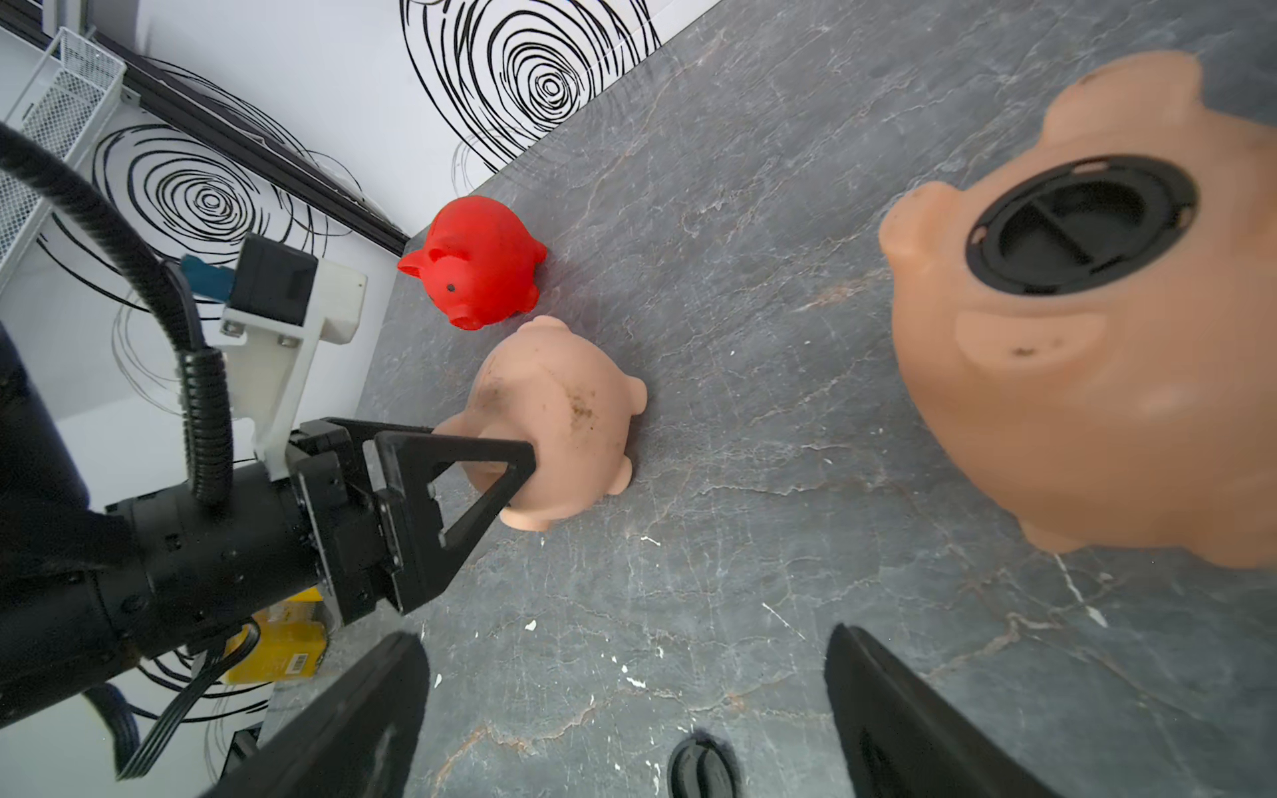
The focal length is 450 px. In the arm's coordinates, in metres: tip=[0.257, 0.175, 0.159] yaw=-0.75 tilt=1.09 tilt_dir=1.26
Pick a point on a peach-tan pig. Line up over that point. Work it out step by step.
Peach-tan pig: at (1092, 360)
Going straight down, the gripper lands at: (850, 651)
Offset right in the image ≈ 0.090 m
Offset up in the image ≈ 0.056 m
Image right, in the arm's axes = (cos(yaw), sin(yaw)) = (cos(-0.75), sin(-0.75)) = (0.732, -0.682)
Image up, in the arm's axes = (-sin(yaw), cos(yaw)) = (0.682, 0.732)
Move = offset right × image right + offset up × image up = 0.090 × (0.732, -0.682) + 0.056 × (0.682, 0.732) = (0.104, -0.020) m
New position = tip + move = (0.257, 0.175) + (0.104, -0.020) = (0.361, 0.155) m
Length of the move = √(0.104² + (-0.020)²) = 0.106 m
Lined up before moving (within 0.02 m)? 0.106 ≥ 0.02, so no
